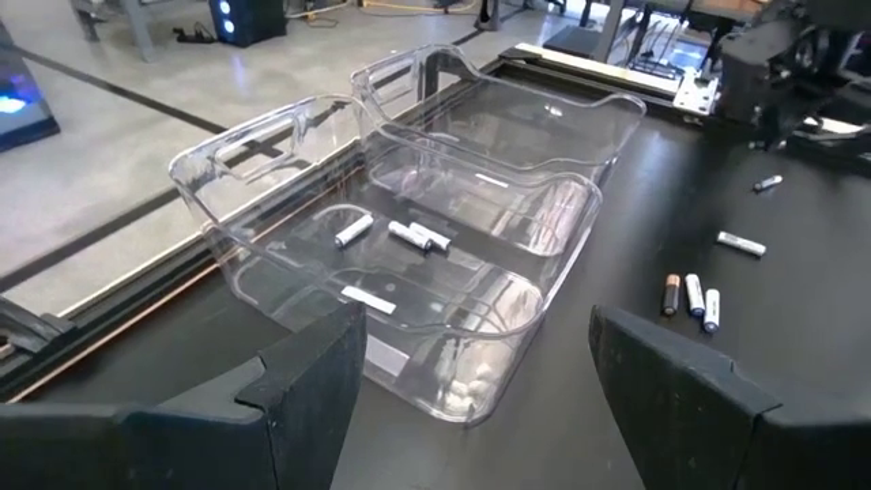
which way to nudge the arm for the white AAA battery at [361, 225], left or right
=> left
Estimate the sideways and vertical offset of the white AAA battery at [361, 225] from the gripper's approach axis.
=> 8.3 centimeters to the left; 6.2 centimeters down
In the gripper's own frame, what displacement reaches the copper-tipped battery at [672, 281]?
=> 19.2 centimeters to the right; 10.0 centimeters down; 25.4 centimeters forward
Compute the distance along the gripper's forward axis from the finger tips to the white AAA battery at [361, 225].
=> 29.3 centimeters
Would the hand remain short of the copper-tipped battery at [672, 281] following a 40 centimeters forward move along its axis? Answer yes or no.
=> no
